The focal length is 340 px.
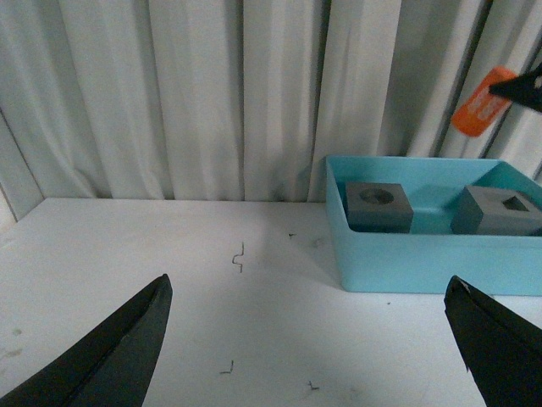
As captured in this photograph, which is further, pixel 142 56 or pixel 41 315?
pixel 142 56

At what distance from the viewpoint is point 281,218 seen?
61.0cm

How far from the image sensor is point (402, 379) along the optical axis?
0.354m

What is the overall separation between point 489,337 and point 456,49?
546mm

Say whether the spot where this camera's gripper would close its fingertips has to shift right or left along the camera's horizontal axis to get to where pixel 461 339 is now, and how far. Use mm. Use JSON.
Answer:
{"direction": "right", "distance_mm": 44}

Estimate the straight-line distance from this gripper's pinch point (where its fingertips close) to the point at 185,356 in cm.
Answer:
32.5

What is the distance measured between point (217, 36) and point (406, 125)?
0.343 metres

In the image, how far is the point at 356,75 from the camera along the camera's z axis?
506 millimetres

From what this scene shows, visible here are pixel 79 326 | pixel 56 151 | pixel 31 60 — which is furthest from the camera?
pixel 56 151

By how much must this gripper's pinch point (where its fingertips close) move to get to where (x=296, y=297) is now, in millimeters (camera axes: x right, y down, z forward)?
(26, 97, 351)

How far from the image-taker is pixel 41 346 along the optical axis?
0.382 m

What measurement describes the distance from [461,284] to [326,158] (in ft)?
1.649

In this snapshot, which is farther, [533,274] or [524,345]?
[533,274]

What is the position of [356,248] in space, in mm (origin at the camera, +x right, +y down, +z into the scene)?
(104, 49, 411)

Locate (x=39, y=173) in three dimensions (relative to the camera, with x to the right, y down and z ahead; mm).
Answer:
(-427, -65, 619)

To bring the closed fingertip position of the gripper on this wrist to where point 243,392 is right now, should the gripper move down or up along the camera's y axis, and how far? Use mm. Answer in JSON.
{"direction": "down", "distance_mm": 165}

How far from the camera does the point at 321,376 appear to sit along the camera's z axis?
357 mm

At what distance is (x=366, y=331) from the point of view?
1.336 ft

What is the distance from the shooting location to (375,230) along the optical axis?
1.603 ft

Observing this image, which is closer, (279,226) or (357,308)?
(357,308)

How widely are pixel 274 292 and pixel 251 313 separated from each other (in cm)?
4.7

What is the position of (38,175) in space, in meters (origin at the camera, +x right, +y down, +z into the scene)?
(-0.431, -0.062, 0.622)

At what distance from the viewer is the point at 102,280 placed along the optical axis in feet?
1.558

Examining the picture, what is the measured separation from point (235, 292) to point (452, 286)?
385 mm

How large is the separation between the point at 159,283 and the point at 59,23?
1.840 feet

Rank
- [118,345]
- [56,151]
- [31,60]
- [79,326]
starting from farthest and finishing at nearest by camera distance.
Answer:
1. [56,151]
2. [31,60]
3. [79,326]
4. [118,345]

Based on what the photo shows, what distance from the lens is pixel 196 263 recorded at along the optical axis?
506 millimetres
